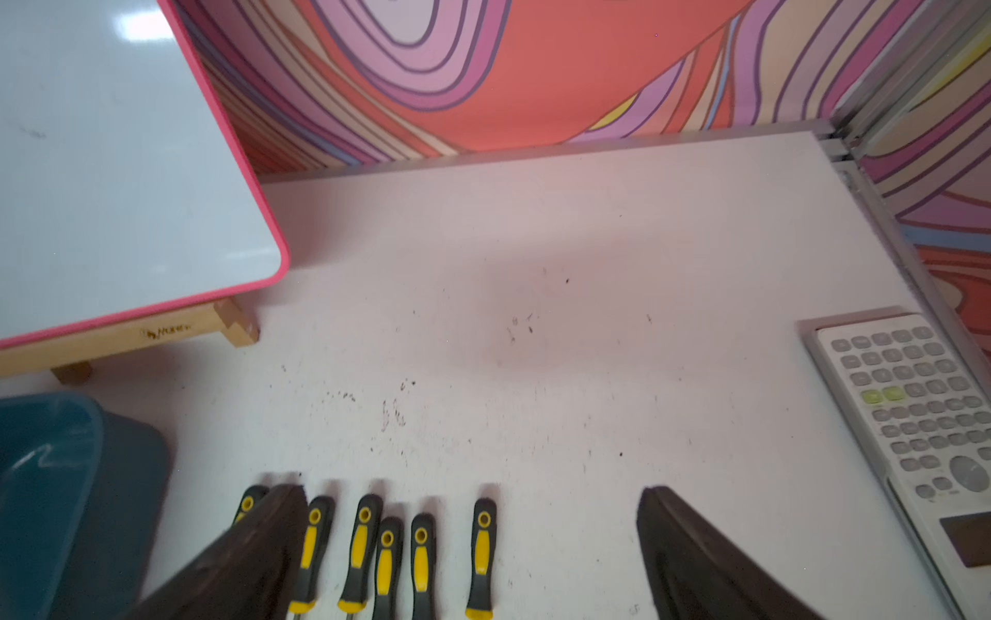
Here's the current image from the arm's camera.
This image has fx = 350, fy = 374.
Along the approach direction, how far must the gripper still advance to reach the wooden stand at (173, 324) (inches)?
6.5 inches.

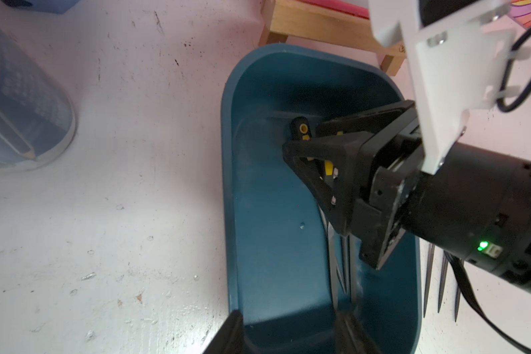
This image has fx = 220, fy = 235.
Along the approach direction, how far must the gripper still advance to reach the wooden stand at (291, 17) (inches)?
5.4 inches.

